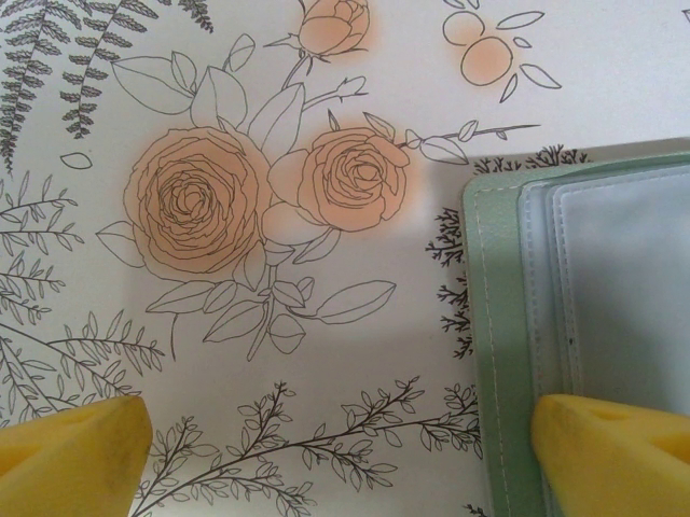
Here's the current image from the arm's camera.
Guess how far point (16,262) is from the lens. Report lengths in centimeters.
I'd estimate 11.4 centimeters.
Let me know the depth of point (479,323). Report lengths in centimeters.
Point (479,323) sits about 9.2 centimeters away.
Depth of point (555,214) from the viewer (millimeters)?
It's roughly 88 millimeters from the lens.
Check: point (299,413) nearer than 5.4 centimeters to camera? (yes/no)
No
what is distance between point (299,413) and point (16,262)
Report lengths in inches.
Around 3.5 inches, point to point.
